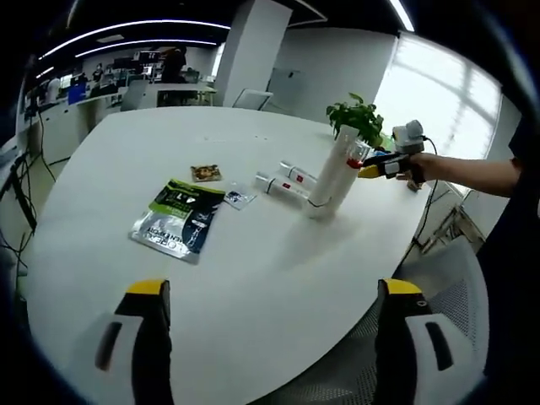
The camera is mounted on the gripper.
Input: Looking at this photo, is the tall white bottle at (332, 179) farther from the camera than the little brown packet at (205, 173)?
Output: No
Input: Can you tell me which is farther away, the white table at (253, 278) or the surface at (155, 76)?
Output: The surface at (155, 76)
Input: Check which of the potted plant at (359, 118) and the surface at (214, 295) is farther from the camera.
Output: The potted plant at (359, 118)
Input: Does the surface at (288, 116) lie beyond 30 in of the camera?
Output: Yes
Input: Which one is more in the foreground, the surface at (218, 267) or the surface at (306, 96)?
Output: The surface at (218, 267)
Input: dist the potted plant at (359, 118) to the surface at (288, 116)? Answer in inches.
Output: Roughly 24.0 in
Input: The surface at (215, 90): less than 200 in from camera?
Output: Yes
